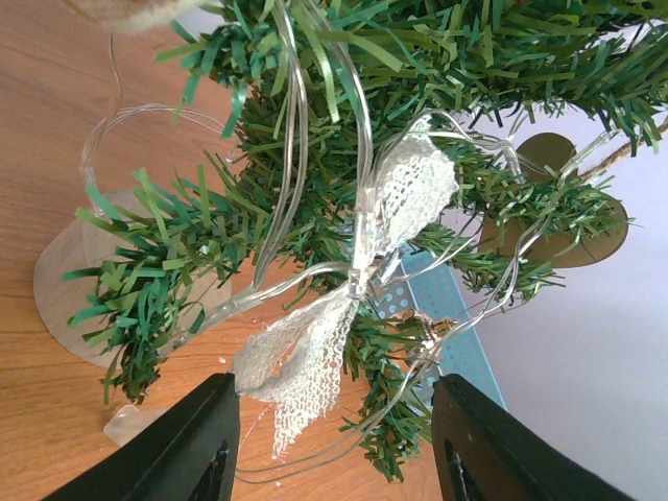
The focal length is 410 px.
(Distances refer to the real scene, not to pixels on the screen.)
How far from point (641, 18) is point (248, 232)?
0.126 m

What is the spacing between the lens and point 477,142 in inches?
5.90

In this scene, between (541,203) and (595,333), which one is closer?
(541,203)

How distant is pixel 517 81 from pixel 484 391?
500 mm

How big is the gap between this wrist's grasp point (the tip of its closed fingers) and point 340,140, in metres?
0.082

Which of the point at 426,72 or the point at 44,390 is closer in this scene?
the point at 426,72

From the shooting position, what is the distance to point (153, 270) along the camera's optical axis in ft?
0.268

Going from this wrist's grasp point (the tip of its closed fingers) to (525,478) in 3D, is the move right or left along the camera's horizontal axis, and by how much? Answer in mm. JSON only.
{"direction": "right", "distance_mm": 26}

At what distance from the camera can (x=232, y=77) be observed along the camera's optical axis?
0.221 ft

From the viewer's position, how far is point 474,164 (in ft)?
0.564

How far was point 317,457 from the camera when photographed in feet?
1.065

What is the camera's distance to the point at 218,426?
8.5 cm

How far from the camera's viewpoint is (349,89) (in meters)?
0.080

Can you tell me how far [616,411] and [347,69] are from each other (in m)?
0.781

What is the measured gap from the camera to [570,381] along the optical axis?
2.235 feet

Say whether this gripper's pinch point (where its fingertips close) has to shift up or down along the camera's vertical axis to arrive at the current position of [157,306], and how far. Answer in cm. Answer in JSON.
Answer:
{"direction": "up", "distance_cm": 2.4}

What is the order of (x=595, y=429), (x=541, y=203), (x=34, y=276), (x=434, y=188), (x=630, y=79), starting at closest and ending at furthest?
(x=434, y=188)
(x=630, y=79)
(x=541, y=203)
(x=34, y=276)
(x=595, y=429)

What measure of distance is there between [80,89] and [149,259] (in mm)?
302

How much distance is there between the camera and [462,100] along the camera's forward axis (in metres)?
0.151

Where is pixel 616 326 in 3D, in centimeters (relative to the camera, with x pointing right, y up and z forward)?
(46.8, -12.2, 66.1)

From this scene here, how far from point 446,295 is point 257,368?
0.579 m

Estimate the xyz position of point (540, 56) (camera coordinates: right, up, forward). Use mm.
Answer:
(65, 61, 126)

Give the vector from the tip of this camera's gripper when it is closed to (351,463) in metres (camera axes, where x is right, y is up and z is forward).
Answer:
(0.017, -0.151, 0.260)

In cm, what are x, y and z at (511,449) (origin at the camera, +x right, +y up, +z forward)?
(2.8, -3.0, 6.2)

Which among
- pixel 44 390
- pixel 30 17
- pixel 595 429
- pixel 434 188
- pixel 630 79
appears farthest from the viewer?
pixel 595 429

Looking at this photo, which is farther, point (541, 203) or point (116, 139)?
point (116, 139)
